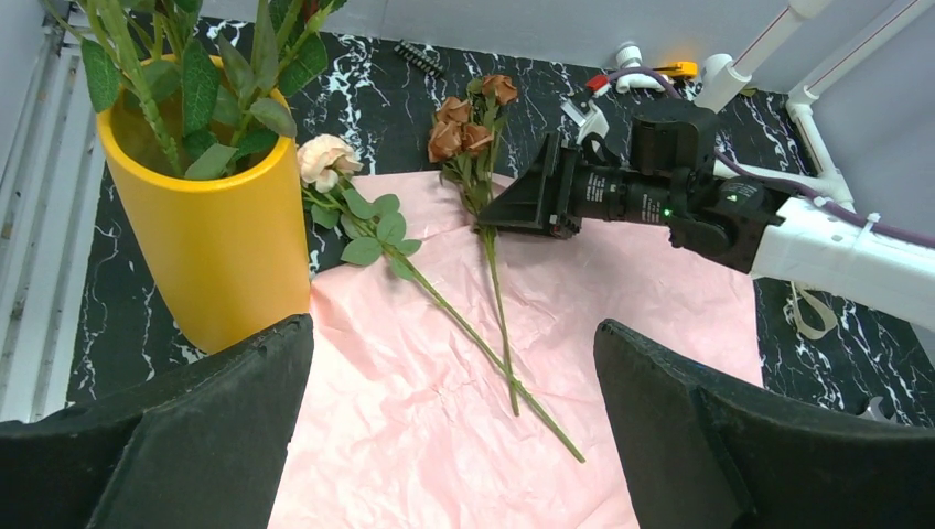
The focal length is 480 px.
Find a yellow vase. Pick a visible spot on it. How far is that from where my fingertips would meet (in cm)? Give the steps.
Where the fingertips would meet: at (451, 326), depth ≈ 14.9 cm
Yellow vase: at (218, 228), depth ≈ 24.8 cm
Forward = object depth - fingertip depth = 24.8 - 14.9 = 9.9 cm
Right of the fingertips ≈ -12.3 cm
Down from the fingertips ≈ -3.9 cm
Straight-line distance = sqrt(forward^2 + right^2 + down^2) = sqrt(9.9^2 + (-12.3)^2 + (-3.9)^2) = 16.3 cm
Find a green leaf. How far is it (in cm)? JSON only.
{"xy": [101, 72], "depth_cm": 19.9}
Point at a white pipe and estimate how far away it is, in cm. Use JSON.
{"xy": [894, 22], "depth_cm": 73.9}
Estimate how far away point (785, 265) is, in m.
0.397
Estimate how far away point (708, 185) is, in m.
0.441
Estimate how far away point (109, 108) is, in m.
0.219
